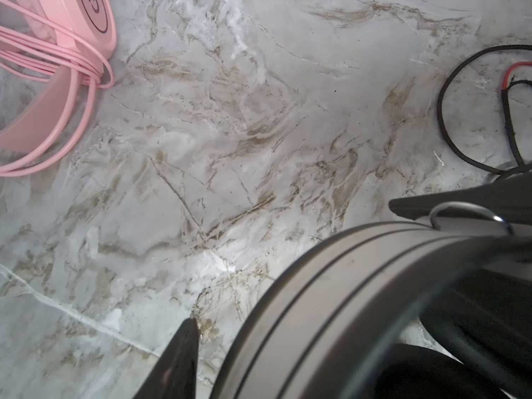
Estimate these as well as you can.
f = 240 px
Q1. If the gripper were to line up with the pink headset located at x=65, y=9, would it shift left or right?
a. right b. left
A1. b

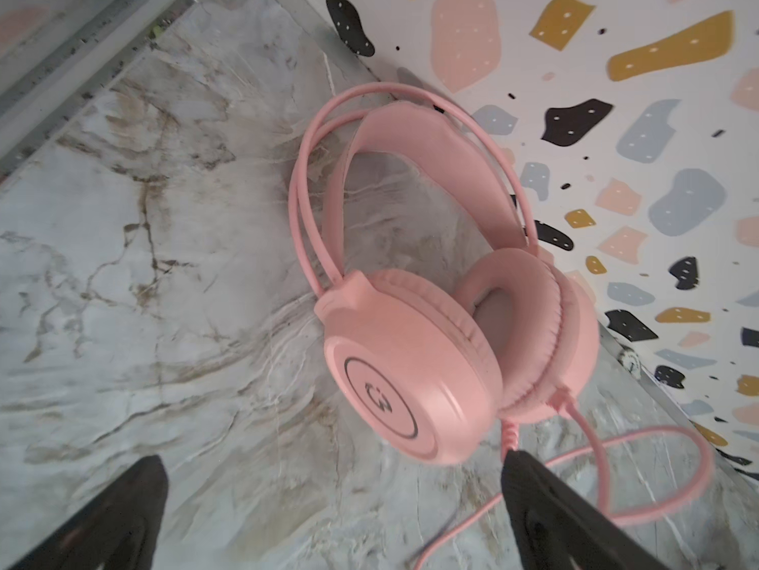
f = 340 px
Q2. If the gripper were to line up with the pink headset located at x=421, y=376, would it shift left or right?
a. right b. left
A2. a

